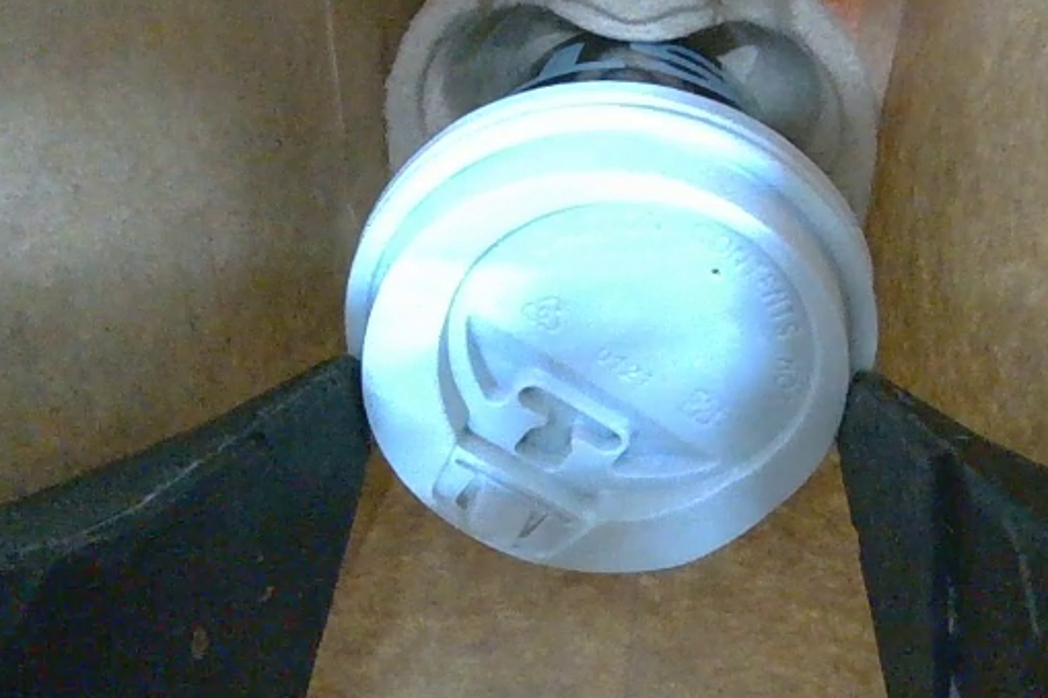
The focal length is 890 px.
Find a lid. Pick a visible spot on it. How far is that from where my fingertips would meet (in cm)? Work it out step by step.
Where the fingertips would meet: pixel (600, 380), depth ≈ 14.9 cm
Lid: pixel (610, 297), depth ≈ 13.2 cm
Forward = object depth - fingertip depth = 13.2 - 14.9 = -1.7 cm
Right of the fingertips ≈ 0.2 cm
Down from the fingertips ≈ -1.4 cm
Straight-line distance = √(forward² + right² + down²) = √((-1.7)² + 0.2² + (-1.4)²) = 2.2 cm
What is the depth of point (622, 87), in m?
0.13
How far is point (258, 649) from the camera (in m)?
0.11
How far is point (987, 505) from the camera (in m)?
0.09
